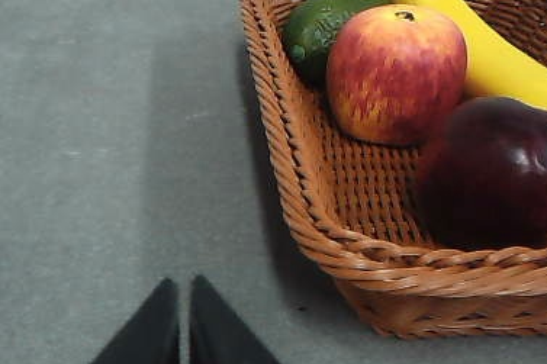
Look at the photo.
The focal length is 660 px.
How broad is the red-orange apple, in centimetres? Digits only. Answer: 6.7
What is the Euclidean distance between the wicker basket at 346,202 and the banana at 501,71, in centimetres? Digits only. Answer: 11.4
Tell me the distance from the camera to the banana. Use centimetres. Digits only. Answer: 34.6
